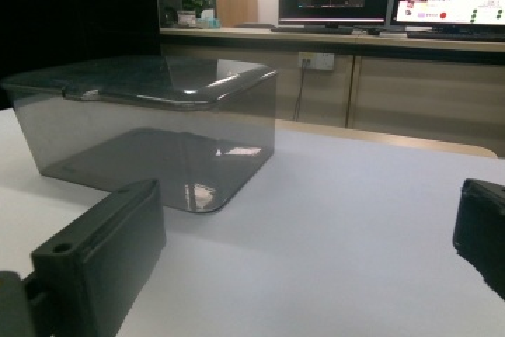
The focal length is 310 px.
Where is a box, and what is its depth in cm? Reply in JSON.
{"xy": [145, 120], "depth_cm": 24.1}
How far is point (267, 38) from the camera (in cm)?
142.2
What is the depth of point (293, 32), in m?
1.489
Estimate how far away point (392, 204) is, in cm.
28.7
